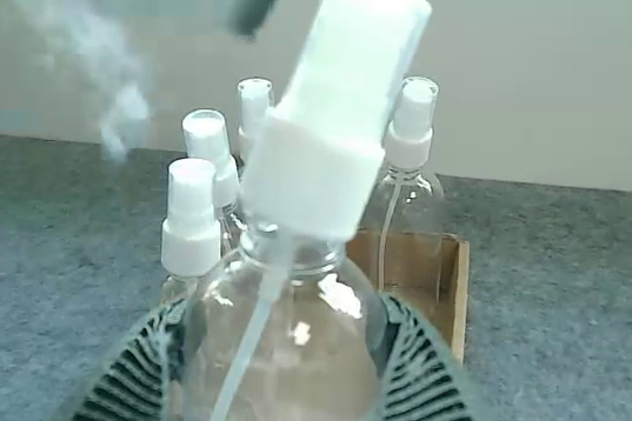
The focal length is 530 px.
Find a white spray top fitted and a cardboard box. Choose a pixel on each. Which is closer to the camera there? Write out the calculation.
White spray top fitted: at (191, 233), depth: about 19.6 cm
Cardboard box: at (408, 256), depth: about 31.7 cm
Depths: 19.6 < 31.7
Answer: white spray top fitted
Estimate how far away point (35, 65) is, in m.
0.567
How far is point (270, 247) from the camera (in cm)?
10.2
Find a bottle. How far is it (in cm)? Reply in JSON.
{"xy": [285, 321], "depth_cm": 10.3}
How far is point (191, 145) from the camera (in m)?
0.222
